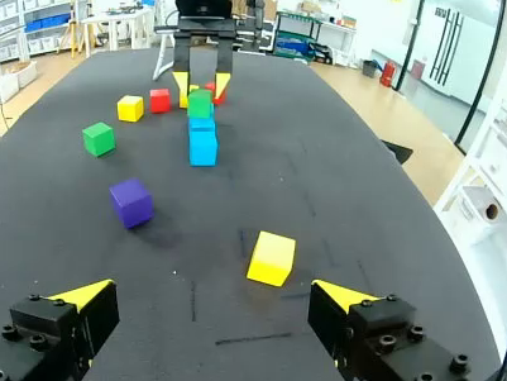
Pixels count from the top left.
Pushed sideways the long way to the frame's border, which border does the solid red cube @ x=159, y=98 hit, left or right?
right
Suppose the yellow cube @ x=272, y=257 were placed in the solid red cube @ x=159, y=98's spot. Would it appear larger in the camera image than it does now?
no
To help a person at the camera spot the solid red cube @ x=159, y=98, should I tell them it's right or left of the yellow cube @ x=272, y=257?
left
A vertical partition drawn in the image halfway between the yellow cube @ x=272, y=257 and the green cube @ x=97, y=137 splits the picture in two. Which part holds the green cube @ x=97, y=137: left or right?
left
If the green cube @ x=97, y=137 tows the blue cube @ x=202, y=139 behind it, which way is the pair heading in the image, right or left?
left
